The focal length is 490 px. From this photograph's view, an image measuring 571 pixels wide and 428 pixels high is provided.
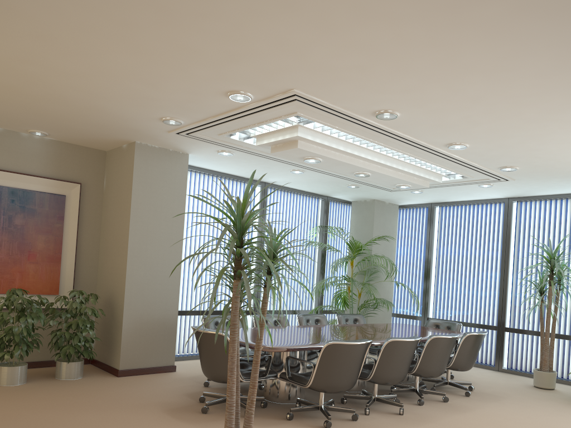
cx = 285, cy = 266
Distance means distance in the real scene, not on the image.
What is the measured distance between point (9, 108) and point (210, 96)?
7.97ft

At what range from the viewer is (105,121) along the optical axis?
5527 millimetres

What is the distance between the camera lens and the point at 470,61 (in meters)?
3.46

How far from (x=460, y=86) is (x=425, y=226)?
6.27 m

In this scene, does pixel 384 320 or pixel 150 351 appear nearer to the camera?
pixel 150 351

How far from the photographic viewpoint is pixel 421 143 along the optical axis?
5533mm

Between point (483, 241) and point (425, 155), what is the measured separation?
3587 millimetres

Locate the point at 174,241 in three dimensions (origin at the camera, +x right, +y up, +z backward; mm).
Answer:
(-1524, 348, -6771)

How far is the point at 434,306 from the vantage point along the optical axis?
9.69 meters

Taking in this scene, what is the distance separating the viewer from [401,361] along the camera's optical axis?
210 inches

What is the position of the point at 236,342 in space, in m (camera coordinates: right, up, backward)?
(-0.29, -0.44, -2.85)

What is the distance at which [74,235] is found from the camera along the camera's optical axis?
672 cm

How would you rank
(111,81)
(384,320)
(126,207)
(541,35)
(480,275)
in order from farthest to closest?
(384,320) → (480,275) → (126,207) → (111,81) → (541,35)

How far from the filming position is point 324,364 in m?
4.72

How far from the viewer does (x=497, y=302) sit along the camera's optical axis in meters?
8.75

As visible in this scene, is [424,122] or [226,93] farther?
[424,122]

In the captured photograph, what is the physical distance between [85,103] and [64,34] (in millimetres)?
1584

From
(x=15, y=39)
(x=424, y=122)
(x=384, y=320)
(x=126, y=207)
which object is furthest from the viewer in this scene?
(x=384, y=320)

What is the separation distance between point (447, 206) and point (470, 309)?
2045mm

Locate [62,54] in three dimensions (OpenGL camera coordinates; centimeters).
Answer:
(-172, 164, -380)

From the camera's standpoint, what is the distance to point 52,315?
19.9ft

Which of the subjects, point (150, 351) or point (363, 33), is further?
point (150, 351)

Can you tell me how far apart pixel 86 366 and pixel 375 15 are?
5839 millimetres
